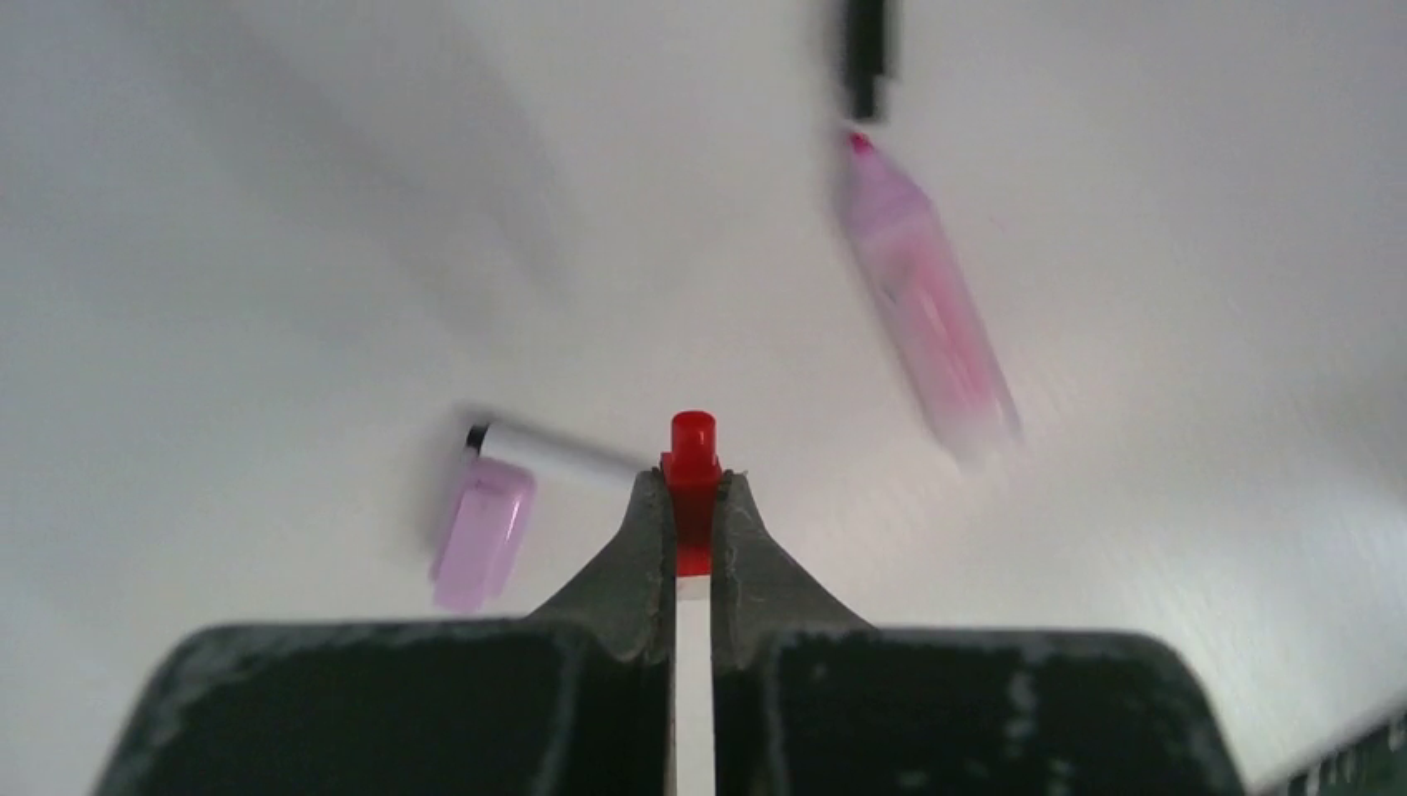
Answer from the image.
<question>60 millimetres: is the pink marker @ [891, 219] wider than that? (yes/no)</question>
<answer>No</answer>
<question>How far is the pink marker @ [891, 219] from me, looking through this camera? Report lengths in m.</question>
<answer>0.194 metres or so.</answer>
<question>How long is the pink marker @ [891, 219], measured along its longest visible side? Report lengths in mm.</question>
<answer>It comes to about 102 millimetres.</answer>
